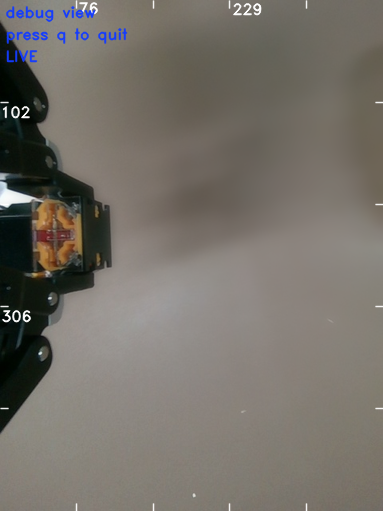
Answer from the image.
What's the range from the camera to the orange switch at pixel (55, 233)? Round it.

13 cm.

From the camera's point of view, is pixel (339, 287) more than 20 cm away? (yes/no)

yes

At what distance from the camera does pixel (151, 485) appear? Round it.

Around 41 cm.

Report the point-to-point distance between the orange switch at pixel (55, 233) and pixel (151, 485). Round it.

My estimate is 41 cm.

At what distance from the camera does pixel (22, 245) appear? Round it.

I'd say 14 cm.

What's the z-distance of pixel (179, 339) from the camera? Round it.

It's 41 cm away.

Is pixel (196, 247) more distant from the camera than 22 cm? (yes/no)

yes

